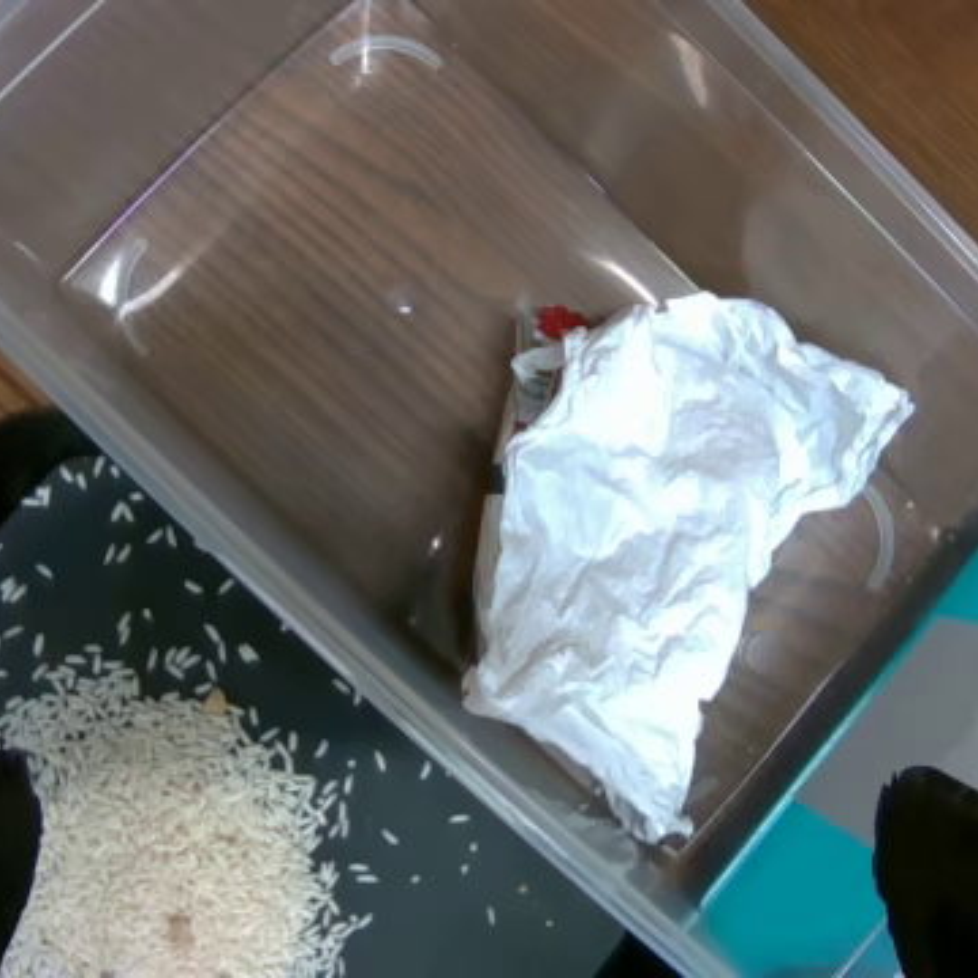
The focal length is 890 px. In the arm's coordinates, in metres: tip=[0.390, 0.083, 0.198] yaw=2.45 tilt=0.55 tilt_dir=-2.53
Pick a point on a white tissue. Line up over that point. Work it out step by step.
White tissue: at (710, 433)
Going straight down, the gripper lands at: (379, 667)
Offset right in the image: about 0.106 m
Offset up in the image: about 0.065 m
Image right, in the arm's axes = (cos(yaw), sin(yaw)) = (cos(2.45), sin(2.45)) = (-0.770, 0.638)
Image up, in the arm's axes = (-sin(yaw), cos(yaw)) = (-0.638, -0.770)
Move = offset right * image right + offset up * image up = 0.106 * (-0.770, 0.638) + 0.065 * (-0.638, -0.770) = (-0.123, 0.018) m
Goal = tip + move = (0.390, 0.083) + (-0.123, 0.018) = (0.267, 0.101) m
Length of the move = sqrt((-0.123)^2 + 0.018^2) = 0.124 m
Lined up before moving (within 0.02 m)? 0.124 >= 0.02, so no
